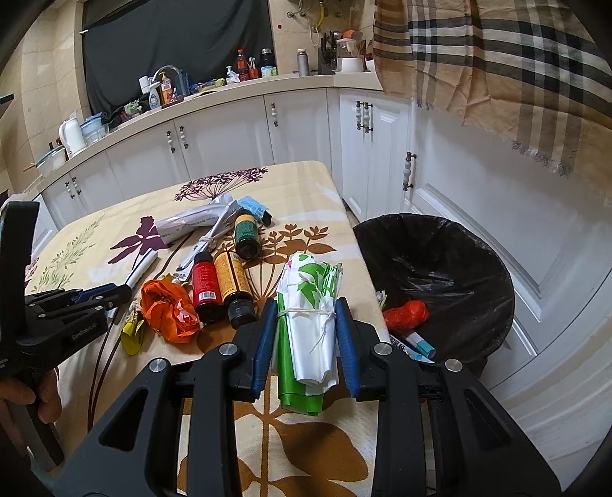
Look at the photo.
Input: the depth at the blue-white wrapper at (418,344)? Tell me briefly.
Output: Somewhere near 29.5 cm.
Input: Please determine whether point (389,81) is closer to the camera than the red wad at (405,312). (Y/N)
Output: N
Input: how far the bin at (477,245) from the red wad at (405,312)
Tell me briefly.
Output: Looks like 16.3 cm.
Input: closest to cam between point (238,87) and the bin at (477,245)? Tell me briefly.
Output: Going with the bin at (477,245).
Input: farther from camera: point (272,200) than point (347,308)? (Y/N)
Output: Y
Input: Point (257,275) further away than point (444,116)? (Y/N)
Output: N
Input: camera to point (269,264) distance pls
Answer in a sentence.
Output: It's roughly 21.1 cm from the lens.
